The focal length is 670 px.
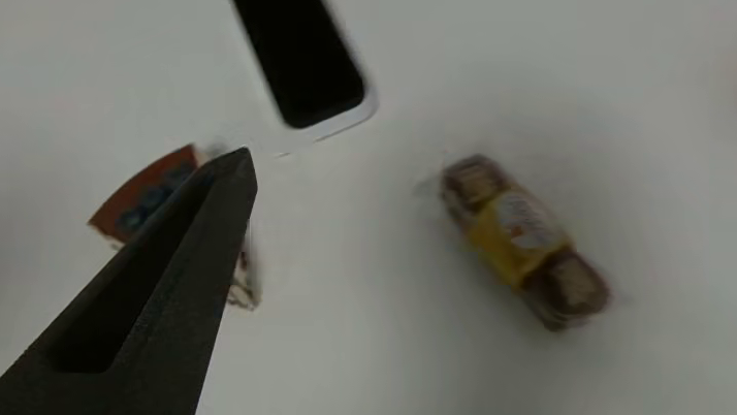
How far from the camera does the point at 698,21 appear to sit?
1.401ft

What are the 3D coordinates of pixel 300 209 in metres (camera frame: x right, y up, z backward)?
(-0.039, -0.001, -0.410)

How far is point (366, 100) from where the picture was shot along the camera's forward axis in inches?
16.21

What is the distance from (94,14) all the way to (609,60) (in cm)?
35.9

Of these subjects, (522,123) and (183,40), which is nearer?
(522,123)

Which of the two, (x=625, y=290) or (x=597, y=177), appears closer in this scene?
(x=625, y=290)

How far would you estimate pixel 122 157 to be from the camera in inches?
17.43

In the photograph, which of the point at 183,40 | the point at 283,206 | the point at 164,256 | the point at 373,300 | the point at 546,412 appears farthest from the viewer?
the point at 183,40

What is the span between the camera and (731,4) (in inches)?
16.90

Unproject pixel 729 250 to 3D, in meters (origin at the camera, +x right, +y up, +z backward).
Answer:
(0.207, -0.025, -0.361)

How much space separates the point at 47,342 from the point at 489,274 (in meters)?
0.32

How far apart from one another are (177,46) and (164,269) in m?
0.41

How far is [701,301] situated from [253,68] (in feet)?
1.03

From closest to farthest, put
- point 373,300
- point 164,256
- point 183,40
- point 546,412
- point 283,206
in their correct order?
point 164,256 → point 546,412 → point 373,300 → point 283,206 → point 183,40

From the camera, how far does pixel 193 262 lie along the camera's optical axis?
9.5 centimetres

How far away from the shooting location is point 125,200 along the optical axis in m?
0.38

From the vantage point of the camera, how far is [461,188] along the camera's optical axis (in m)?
0.37

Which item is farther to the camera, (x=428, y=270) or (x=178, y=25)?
(x=178, y=25)

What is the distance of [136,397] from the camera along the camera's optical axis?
78 millimetres

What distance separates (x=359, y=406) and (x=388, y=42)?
23.6 cm

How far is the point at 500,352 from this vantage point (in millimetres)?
358

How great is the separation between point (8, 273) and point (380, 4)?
0.29 m

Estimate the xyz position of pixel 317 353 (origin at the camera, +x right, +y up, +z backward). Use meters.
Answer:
(-0.027, -0.080, -0.373)
